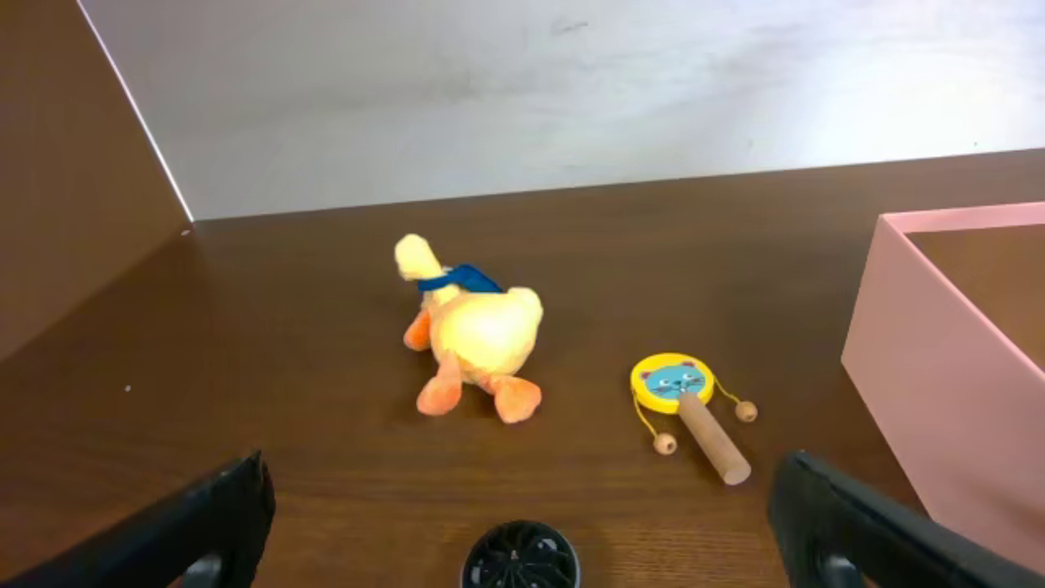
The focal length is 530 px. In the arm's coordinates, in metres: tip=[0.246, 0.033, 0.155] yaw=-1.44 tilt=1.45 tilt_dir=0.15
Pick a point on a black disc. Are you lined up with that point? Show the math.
Black disc: pixel (520, 557)
Where the gripper would land if lowered straight down: below the image
Offset right in the image ≈ -0.021 m
Offset up in the image ≈ 0.070 m
Image right, in the arm's axes = (cos(yaw), sin(yaw)) = (cos(-1.44), sin(-1.44)) = (0.130, -0.991)
Image up, in the arm's axes = (-sin(yaw), cos(yaw)) = (0.991, 0.130)
Move = offset right · image right + offset up · image up = -0.021 · (0.130, -0.991) + 0.070 · (0.991, 0.130) = (0.067, 0.030) m
Goal = tip + move = (0.246, 0.033) + (0.067, 0.030) = (0.313, 0.063) m
Distance to move = √(0.067² + 0.030²) = 0.073 m
Lined up (within 0.02 m)? 0.073 ≥ 0.02, so no
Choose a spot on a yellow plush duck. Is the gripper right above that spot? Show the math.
Yellow plush duck: pixel (477, 325)
Where the gripper would land if lowered straight down: below the image
Offset right in the image ≈ -0.045 m
Offset up in the image ≈ 0.209 m
Image right, in the arm's axes = (cos(yaw), sin(yaw)) = (cos(-1.44), sin(-1.44)) = (0.130, -0.991)
Image up, in the arm's axes = (-sin(yaw), cos(yaw)) = (0.991, 0.130)
Move = offset right · image right + offset up · image up = -0.045 · (0.130, -0.991) + 0.209 · (0.991, 0.130) = (0.201, 0.072) m
Goal = tip + move = (0.246, 0.033) + (0.201, 0.072) = (0.447, 0.105) m
Distance to move = √(0.201² + 0.072²) = 0.214 m
Lined up (within 0.02 m)? 0.214 ≥ 0.02, so no
